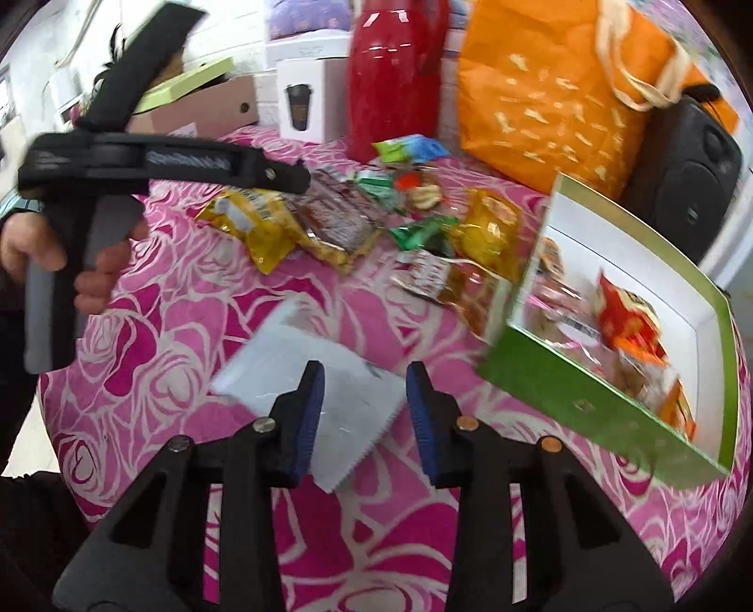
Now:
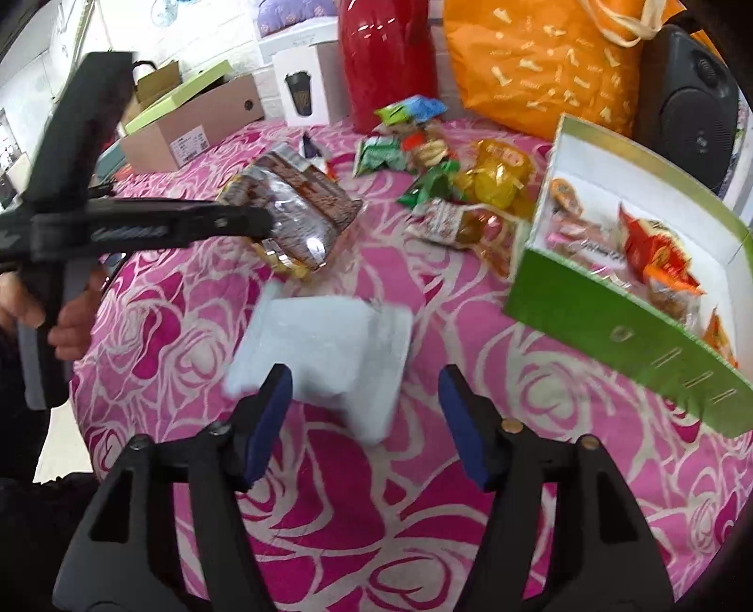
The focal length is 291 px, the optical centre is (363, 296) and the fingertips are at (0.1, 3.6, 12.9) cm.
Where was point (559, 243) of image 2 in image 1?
[537, 307]
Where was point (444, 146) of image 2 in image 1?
[439, 192]
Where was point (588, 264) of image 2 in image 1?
[562, 337]
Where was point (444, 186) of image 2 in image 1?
[434, 240]
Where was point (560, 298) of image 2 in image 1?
[532, 369]
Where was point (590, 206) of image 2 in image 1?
[572, 268]
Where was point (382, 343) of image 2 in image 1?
[364, 392]
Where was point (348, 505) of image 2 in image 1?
[320, 541]
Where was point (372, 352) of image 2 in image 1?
[355, 398]
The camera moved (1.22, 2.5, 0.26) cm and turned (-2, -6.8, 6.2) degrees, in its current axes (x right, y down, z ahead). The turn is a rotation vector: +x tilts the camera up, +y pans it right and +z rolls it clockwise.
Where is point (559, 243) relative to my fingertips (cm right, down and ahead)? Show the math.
In image 1: (537, 307)
Lens distortion: too large to triangulate
Estimated depth ≈ 17.7 cm
Right of the camera ≈ 14.6 cm
Down from the camera ≈ -3.9 cm
From the fingertips = (right, down, depth) - fingertips = (14.6, -3.9, 17.7) - (0.1, 3.6, 12.9) = (14.5, -7.5, 4.8) cm
Is that point where the fingertips would close? no
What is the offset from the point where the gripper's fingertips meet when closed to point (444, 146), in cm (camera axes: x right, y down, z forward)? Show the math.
In image 1: (439, 192)
Lens distortion: too large to triangulate
Estimated depth ≈ 24.3 cm
Right of the camera ≈ 7.8 cm
Down from the camera ≈ -14.3 cm
From the fingertips = (right, down, depth) - fingertips = (7.8, -14.3, 24.3) - (0.1, 3.6, 12.9) = (7.7, -17.9, 11.4) cm
Is that point where the fingertips would close? no
